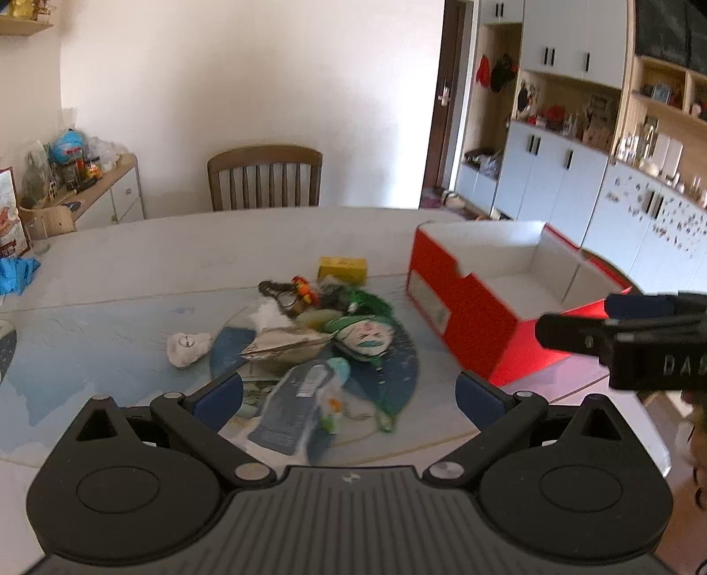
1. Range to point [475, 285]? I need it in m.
Roughly 0.330 metres.
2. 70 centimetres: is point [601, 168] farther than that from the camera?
Yes
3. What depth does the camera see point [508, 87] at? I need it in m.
About 2.107 metres from the camera.
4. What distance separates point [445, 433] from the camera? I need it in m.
Somewhere near 0.301 metres.
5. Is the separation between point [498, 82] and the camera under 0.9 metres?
No
